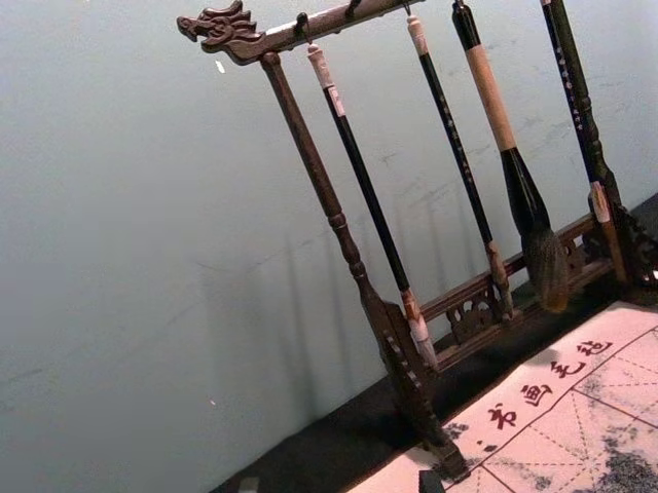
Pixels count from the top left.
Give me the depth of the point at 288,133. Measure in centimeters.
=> ~33.6 cm
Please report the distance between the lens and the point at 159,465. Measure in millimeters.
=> ~317 mm
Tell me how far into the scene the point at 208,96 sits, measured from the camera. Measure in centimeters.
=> ~31.6 cm
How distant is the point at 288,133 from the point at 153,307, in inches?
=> ~6.9 in
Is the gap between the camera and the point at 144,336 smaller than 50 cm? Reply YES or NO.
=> YES
